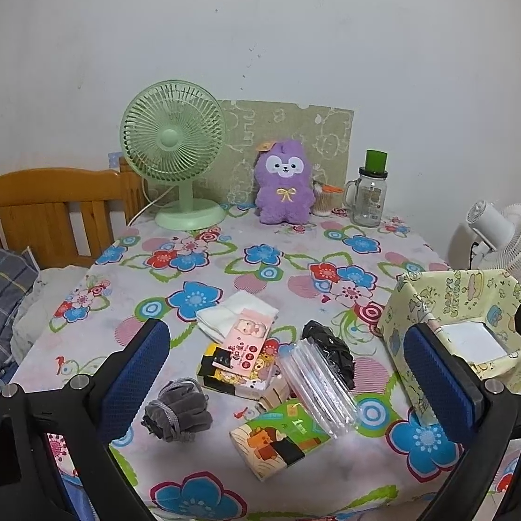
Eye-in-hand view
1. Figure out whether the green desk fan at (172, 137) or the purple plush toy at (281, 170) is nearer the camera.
the green desk fan
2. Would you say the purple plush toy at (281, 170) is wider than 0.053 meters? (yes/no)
yes
